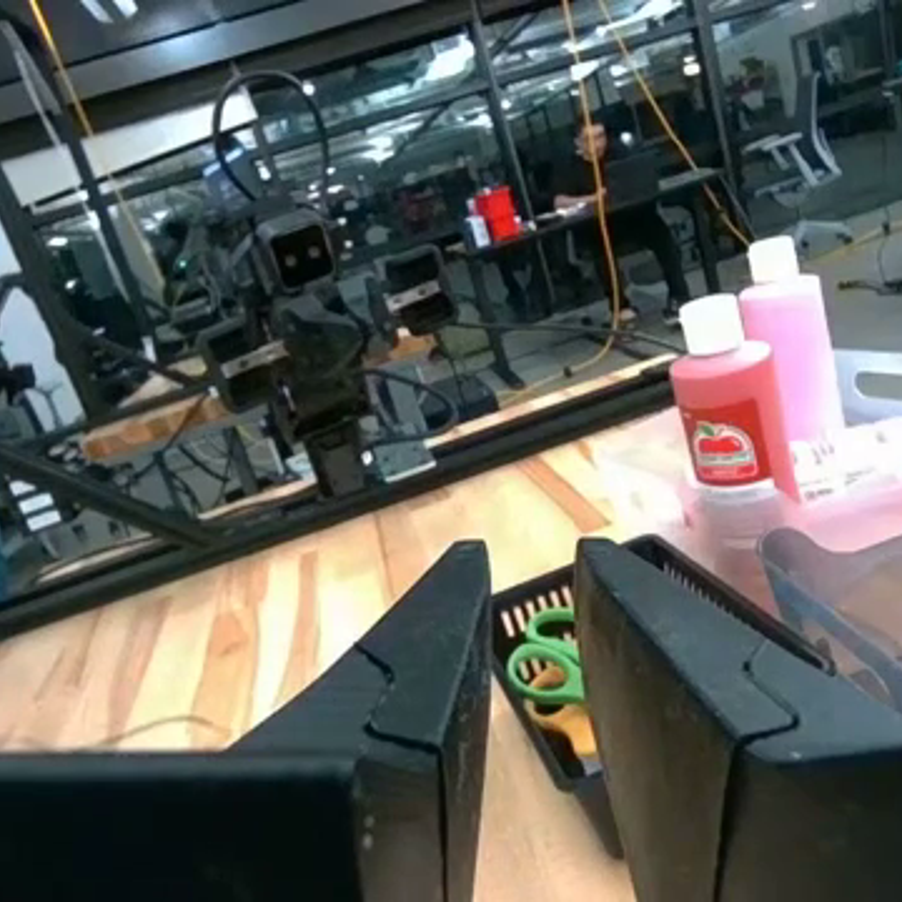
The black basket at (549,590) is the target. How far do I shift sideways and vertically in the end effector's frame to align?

Move the gripper 31 millimetres right and 160 millimetres down.

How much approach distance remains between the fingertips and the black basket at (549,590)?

275 millimetres more.

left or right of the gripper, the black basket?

For the black basket, it's right.

